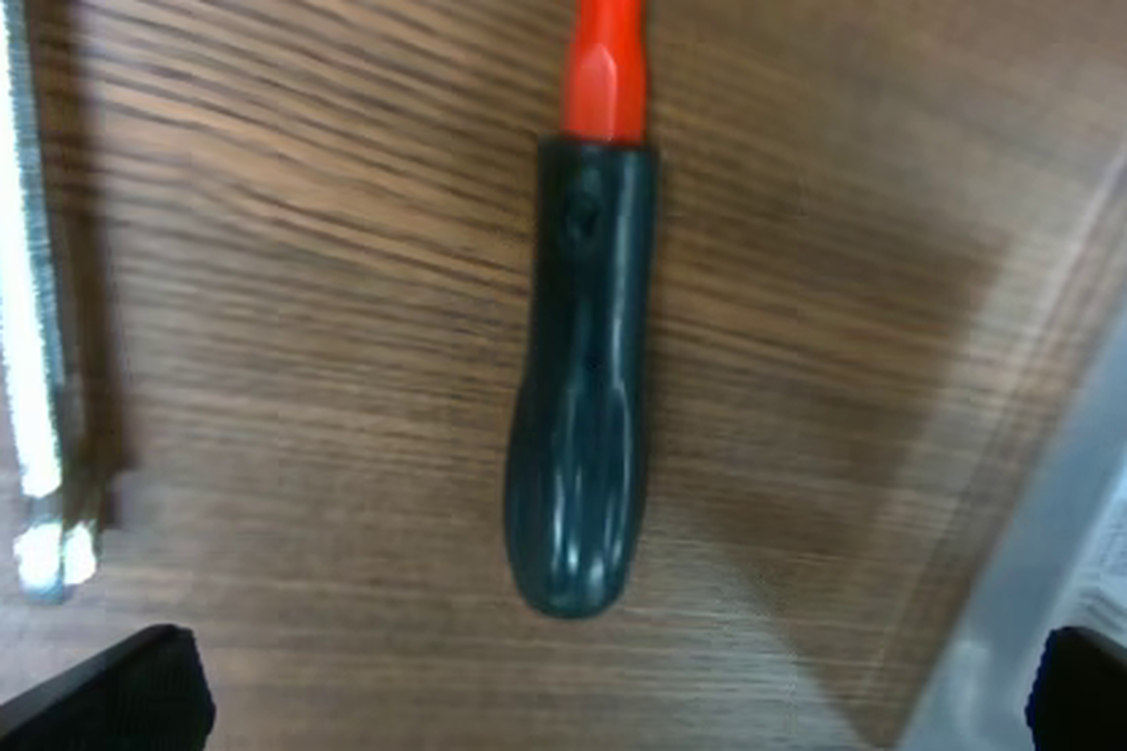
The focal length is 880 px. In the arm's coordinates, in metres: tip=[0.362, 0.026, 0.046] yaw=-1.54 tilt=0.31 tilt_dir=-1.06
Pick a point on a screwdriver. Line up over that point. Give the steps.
Screwdriver: at (579, 428)
Spot straight below the gripper: (547, 500)
Error right in the picture: about 0.005 m
Error up in the picture: about 0.011 m
Picture right, in the arm's axes = (cos(yaw), sin(yaw)) = (cos(-1.54), sin(-1.54)) = (0.031, -1.000)
Picture up, in the arm's axes = (-sin(yaw), cos(yaw)) = (1.000, 0.031)
Move = error right * picture right + error up * picture up = 0.005 * (0.031, -1.000) + 0.011 * (1.000, 0.031) = (0.011, -0.005) m
Target = tip + move = (0.362, 0.026) + (0.011, -0.005) = (0.373, 0.021) m
Length of the move = sqrt(0.011^2 + (-0.005)^2) = 0.012 m
Lined up to begin with (within 0.02 m)? 0.012 < 0.02, so yes
